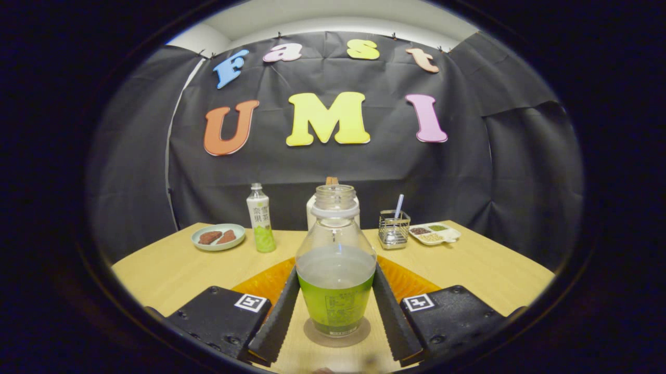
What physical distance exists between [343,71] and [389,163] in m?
0.553

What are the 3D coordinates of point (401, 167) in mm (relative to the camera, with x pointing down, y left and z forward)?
(-107, -261, 642)

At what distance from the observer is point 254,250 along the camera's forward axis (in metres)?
0.415

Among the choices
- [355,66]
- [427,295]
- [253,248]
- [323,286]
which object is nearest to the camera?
[427,295]

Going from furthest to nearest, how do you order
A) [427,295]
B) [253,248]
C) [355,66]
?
1. [355,66]
2. [253,248]
3. [427,295]

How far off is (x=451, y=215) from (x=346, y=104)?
2.506 feet

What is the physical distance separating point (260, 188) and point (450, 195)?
2.553ft

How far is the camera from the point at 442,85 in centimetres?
60.7

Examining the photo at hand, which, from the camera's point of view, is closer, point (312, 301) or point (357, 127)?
point (312, 301)

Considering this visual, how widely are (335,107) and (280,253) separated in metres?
0.645

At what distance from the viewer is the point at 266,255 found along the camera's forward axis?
1.291 feet

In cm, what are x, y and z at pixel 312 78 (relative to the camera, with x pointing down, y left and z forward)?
(-58.6, 11.3, 59.1)

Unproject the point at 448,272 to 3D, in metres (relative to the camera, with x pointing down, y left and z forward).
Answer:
(0.211, -0.247, 0.267)

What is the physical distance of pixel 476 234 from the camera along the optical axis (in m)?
0.407

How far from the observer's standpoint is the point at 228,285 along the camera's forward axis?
0.764ft

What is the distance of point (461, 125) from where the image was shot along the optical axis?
24.82 inches

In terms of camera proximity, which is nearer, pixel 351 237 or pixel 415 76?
pixel 351 237

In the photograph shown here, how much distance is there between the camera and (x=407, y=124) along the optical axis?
62.8cm

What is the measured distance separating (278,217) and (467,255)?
666 millimetres

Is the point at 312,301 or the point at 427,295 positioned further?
the point at 312,301

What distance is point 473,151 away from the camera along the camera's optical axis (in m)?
0.640

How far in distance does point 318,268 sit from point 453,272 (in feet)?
1.151

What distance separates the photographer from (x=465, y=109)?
62.0cm
